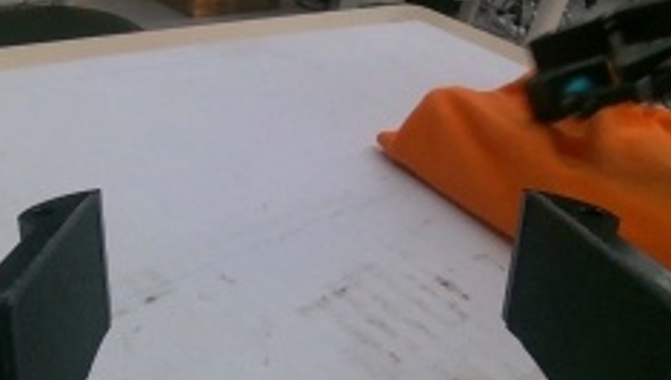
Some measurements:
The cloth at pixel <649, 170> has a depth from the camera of 12.4 inches.
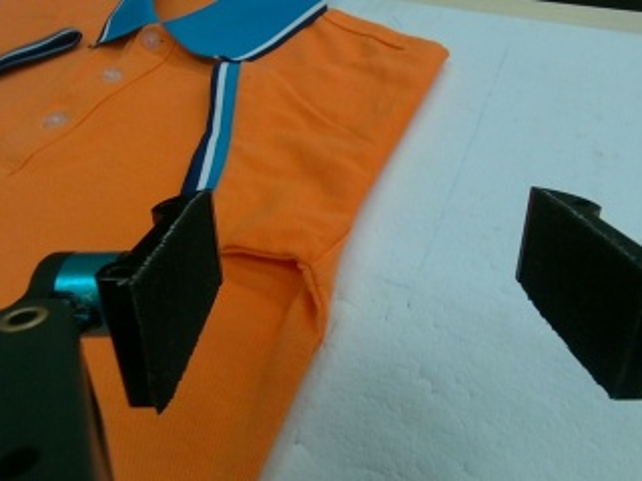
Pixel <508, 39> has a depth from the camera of 11.5 inches.
